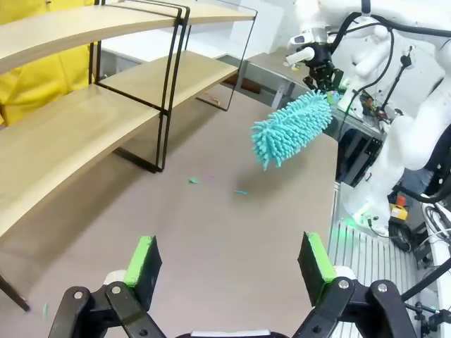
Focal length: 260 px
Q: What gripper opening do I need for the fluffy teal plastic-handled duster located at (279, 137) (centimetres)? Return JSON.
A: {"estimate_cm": 9.6}
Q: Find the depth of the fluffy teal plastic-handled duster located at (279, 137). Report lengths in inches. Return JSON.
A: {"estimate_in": 19.7}
